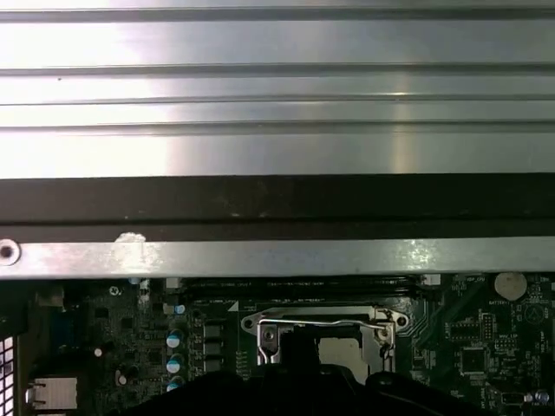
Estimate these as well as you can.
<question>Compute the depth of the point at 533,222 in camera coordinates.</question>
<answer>6.3 cm</answer>
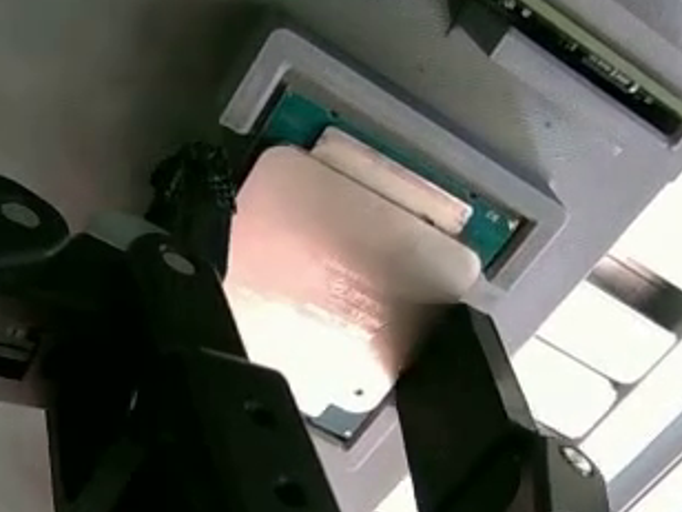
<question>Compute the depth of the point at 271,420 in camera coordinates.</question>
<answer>9.0 cm</answer>
